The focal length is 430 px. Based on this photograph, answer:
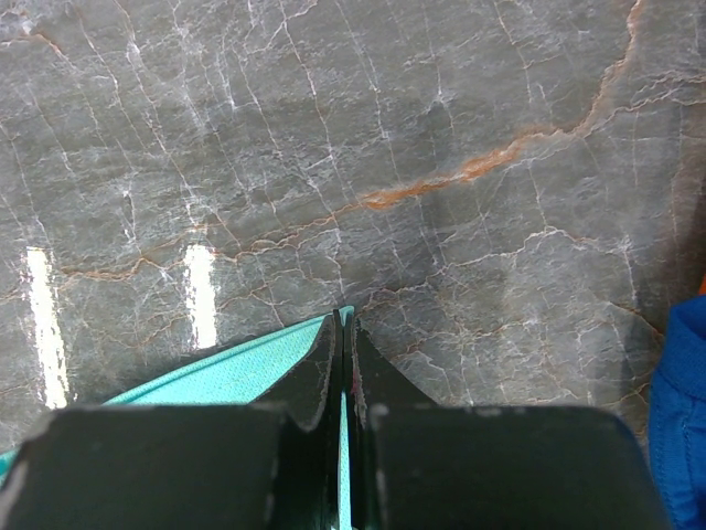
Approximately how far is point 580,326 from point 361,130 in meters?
0.102

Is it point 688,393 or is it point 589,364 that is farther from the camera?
point 589,364

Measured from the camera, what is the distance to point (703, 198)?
14.1 centimetres

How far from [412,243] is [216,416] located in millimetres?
120

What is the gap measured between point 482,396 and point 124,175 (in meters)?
0.149

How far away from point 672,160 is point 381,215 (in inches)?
3.80

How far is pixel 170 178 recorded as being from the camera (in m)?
0.147

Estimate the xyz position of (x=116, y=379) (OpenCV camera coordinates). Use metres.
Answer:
(-0.089, 0.043, 0.162)

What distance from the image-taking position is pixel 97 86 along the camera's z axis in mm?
142

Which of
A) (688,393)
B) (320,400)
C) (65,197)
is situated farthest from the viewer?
(65,197)

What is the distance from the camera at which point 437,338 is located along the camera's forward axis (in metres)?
0.154

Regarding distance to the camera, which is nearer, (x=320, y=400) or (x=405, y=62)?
(x=320, y=400)

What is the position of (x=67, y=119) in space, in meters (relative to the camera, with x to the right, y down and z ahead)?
(-0.096, -0.049, 0.144)

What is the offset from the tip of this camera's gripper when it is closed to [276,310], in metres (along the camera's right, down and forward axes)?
(-0.025, -0.005, 0.005)

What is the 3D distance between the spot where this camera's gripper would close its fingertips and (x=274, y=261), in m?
0.034

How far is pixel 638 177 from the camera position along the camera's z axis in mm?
141

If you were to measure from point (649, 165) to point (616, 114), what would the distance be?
0.020 m

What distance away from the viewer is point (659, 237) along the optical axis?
0.144 m

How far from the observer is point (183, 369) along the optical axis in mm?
159

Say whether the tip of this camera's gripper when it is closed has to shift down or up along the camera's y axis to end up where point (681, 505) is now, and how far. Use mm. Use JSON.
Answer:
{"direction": "down", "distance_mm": 56}

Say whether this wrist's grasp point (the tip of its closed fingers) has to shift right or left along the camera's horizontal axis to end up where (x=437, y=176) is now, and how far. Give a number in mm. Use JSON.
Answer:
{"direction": "right", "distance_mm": 31}

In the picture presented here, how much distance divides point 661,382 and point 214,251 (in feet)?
0.503

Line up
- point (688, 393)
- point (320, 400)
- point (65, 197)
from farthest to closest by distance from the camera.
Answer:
point (65, 197)
point (688, 393)
point (320, 400)

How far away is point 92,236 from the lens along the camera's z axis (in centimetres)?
15.2

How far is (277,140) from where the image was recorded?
14.3 cm

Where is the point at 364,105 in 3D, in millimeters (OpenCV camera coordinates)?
(4, -52, 140)
